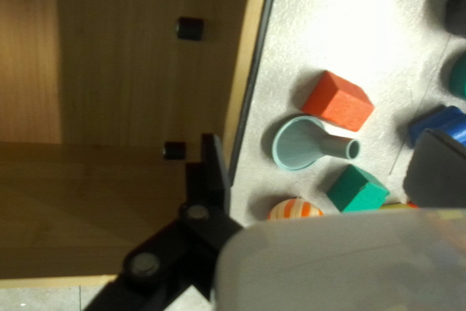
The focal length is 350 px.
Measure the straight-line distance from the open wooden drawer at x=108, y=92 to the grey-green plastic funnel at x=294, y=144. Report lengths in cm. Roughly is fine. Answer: They're about 17 cm apart.
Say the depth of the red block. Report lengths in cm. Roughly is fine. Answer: It's 27 cm away.
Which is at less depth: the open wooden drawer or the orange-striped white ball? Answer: That would be the open wooden drawer.
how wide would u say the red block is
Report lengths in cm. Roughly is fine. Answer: It's about 5 cm across.
